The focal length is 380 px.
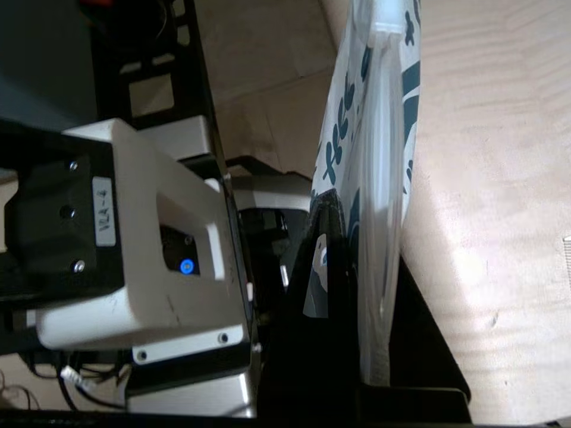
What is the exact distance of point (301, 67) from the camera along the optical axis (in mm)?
1197

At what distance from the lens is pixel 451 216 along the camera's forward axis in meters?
0.280

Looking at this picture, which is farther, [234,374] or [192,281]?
[234,374]

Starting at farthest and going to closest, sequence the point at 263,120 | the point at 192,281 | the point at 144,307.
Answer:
the point at 263,120, the point at 192,281, the point at 144,307

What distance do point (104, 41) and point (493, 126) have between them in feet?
1.650

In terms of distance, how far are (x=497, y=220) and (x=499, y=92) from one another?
0.336ft

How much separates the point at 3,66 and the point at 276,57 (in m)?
0.708

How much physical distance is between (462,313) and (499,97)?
170 mm

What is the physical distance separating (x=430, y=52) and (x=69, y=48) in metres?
1.009

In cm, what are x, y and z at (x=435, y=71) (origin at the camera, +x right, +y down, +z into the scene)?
(12.2, -11.7, 30.5)

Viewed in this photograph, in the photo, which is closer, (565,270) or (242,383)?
(565,270)

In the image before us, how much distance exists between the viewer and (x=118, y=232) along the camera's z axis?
0.750 feet

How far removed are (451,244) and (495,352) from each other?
0.260 ft

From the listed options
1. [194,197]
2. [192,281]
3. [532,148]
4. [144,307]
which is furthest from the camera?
[194,197]

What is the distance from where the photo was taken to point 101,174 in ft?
0.758

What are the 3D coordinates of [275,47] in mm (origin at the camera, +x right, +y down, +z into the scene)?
(-31, -536, 1236)

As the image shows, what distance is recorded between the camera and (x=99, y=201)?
0.226 m

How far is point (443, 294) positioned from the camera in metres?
0.272

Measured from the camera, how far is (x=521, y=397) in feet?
0.804

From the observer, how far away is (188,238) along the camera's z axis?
47.6cm

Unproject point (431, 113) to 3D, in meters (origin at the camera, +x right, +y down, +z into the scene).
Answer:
(0.116, -0.080, 0.298)

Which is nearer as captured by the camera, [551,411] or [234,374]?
[551,411]

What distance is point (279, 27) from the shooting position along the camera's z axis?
125.0 centimetres
